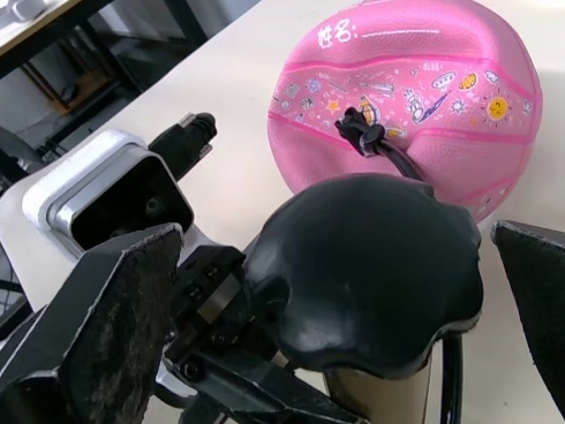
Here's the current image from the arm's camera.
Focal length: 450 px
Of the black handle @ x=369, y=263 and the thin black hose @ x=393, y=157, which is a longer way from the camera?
The thin black hose.

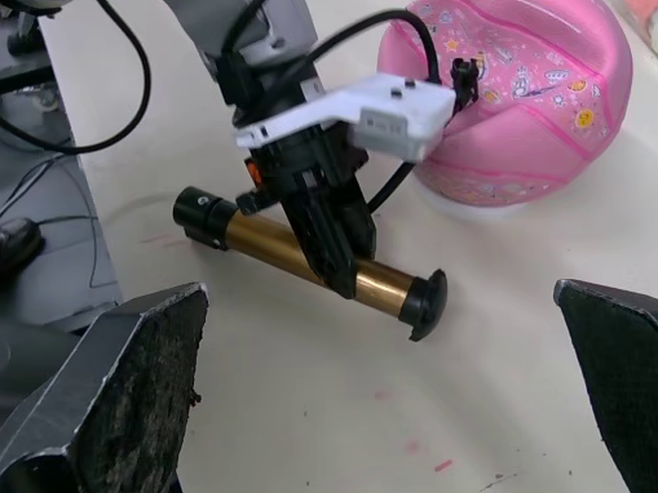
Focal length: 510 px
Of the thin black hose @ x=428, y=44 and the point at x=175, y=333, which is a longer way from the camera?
The thin black hose @ x=428, y=44.

